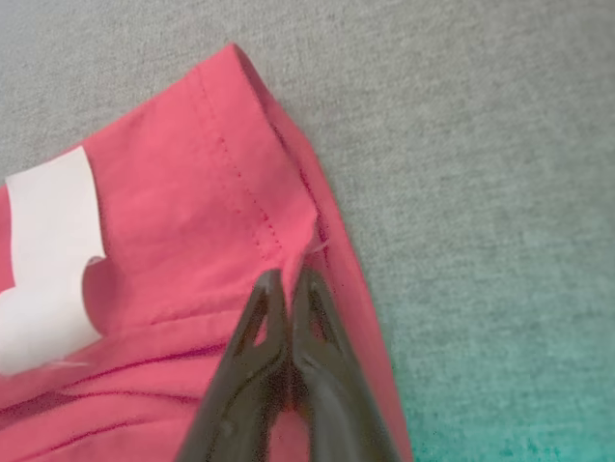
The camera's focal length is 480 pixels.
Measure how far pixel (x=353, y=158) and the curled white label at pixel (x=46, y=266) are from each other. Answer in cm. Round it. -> 8 cm
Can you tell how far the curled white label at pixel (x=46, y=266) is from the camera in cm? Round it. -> 11 cm
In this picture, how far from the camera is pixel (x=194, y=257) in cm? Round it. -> 11 cm
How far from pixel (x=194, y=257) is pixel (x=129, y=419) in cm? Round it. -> 4 cm
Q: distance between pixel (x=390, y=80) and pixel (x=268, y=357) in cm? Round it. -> 9 cm
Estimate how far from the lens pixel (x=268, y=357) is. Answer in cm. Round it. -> 8 cm
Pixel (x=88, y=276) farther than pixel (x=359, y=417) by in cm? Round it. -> 5 cm
